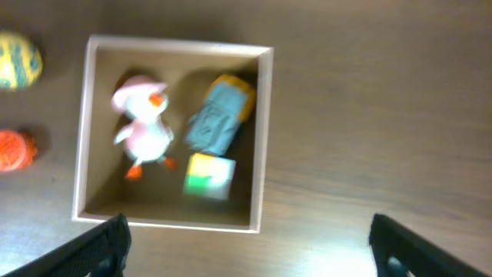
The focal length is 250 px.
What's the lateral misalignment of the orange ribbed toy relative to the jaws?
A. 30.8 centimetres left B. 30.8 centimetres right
A
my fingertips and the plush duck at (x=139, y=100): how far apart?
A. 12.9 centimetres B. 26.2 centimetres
B
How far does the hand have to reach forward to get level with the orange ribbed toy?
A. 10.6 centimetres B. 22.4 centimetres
B
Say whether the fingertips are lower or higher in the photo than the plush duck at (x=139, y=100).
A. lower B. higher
A
